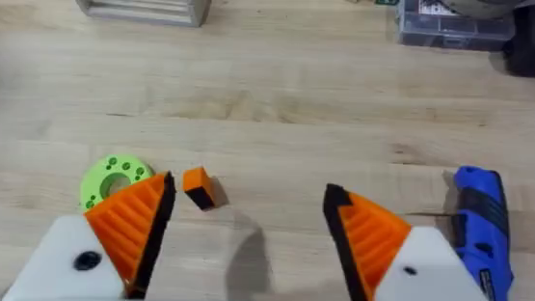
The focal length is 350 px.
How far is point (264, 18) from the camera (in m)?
0.506
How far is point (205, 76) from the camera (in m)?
0.481
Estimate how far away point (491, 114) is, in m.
0.426
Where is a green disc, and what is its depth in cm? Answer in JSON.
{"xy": [120, 168], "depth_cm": 42.4}
